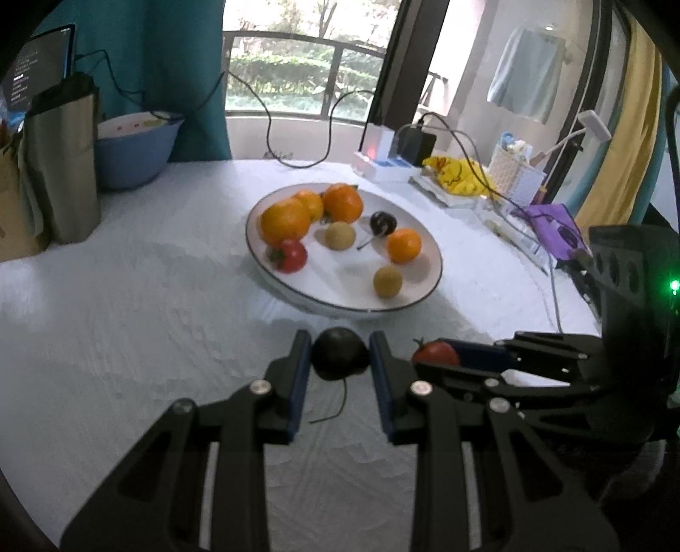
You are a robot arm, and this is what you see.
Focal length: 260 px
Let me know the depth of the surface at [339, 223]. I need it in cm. about 23.0 cm
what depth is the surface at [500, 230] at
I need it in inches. about 14.1 in
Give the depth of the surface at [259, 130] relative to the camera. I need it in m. about 1.527 m
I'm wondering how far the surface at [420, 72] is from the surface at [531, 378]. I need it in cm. about 53.2 cm
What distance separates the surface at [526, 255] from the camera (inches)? about 13.4 in
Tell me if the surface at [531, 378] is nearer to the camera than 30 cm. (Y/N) Y
